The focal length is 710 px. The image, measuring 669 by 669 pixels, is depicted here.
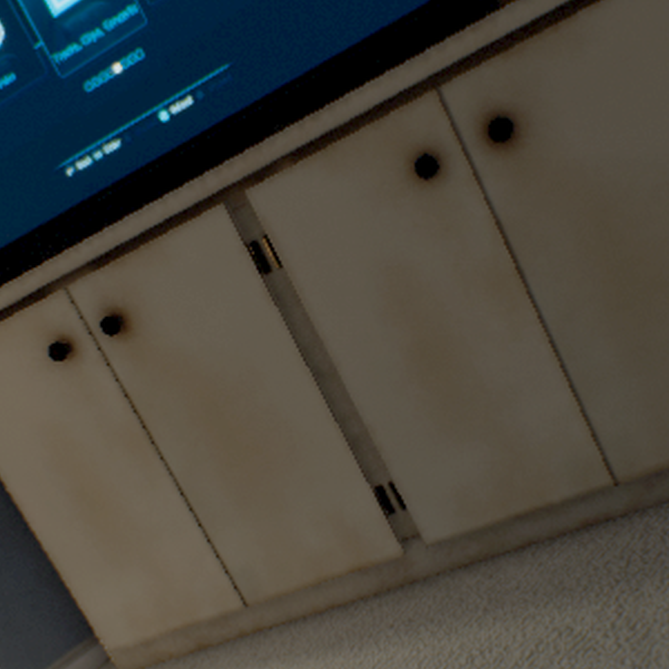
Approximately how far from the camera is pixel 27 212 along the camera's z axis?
1.56 metres

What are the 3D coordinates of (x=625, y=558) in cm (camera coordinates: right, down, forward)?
(52, 40, 127)

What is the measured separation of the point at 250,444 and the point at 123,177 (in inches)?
24.6

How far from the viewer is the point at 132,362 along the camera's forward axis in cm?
148

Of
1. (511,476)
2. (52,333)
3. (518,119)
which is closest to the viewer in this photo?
(518,119)

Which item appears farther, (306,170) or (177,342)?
(177,342)

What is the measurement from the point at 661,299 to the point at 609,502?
41 cm

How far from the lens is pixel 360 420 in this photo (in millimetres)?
1439

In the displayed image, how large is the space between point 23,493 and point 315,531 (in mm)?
682

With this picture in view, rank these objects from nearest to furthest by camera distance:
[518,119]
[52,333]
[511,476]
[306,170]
[518,119] → [306,170] → [511,476] → [52,333]

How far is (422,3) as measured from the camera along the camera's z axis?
4.29 ft

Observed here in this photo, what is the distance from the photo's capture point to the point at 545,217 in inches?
49.0

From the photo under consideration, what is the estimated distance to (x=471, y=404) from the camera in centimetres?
136

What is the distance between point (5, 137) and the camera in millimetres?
1526

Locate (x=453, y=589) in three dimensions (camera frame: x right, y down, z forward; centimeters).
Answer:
(24, 51, 143)

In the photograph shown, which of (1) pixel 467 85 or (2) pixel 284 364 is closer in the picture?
(1) pixel 467 85

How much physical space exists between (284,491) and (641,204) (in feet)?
2.88

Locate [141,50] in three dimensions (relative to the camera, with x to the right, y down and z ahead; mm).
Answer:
(-386, -569, 1423)

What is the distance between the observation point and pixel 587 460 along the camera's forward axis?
1352mm

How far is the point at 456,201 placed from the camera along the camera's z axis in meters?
1.27

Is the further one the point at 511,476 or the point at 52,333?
the point at 52,333

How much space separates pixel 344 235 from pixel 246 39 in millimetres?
436

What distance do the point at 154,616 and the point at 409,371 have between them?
853 mm
